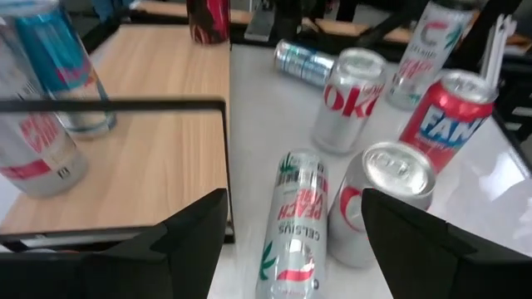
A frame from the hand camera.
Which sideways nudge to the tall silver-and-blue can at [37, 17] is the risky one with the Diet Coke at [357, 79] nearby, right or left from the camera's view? right
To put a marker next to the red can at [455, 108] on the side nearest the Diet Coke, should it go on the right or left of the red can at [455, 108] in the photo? left
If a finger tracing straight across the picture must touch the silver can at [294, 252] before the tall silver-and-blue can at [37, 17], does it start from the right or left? right
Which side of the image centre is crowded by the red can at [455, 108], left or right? right
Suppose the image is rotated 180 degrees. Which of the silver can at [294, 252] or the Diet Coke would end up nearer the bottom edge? the Diet Coke
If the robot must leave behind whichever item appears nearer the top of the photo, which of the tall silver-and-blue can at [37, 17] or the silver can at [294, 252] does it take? the silver can
